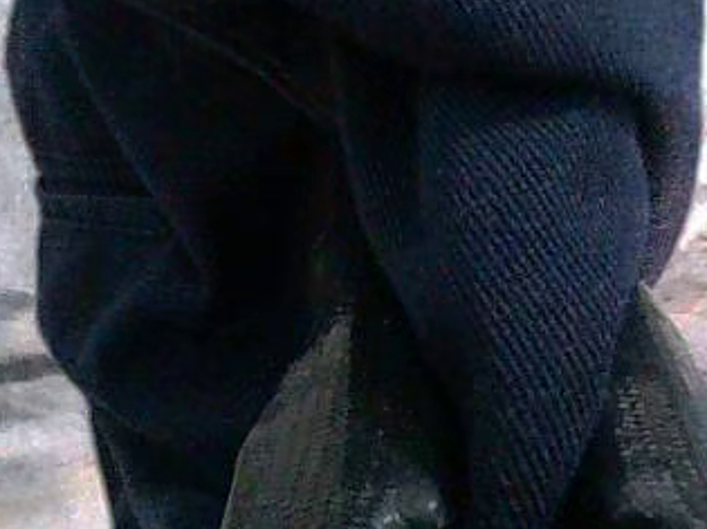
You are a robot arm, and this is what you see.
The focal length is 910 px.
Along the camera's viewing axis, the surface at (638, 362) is 7 cm out.
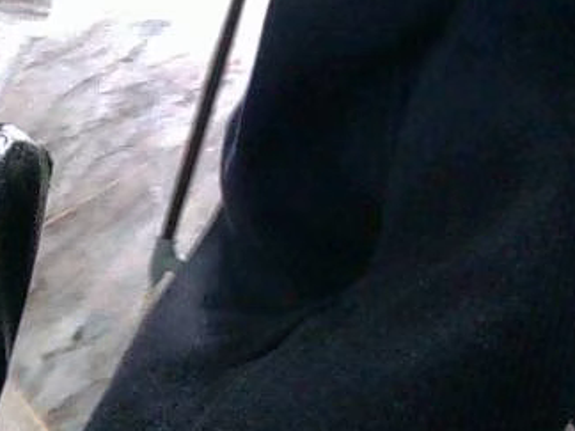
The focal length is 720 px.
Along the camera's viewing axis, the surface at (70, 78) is 105 cm out.
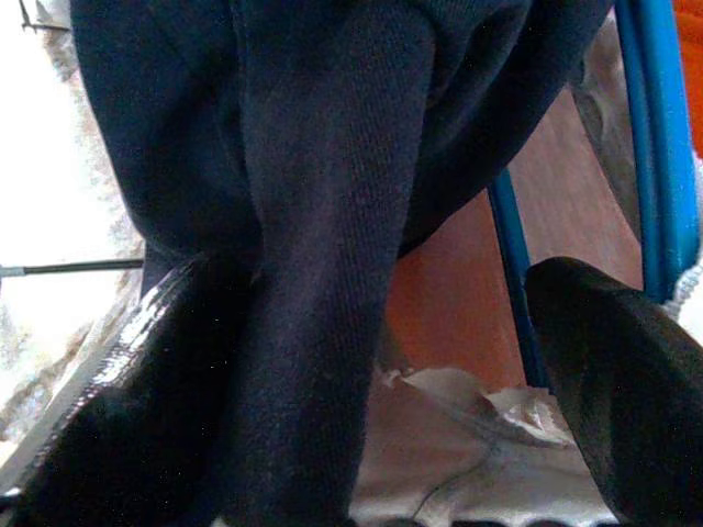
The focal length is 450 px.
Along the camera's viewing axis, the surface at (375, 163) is 6 cm out.
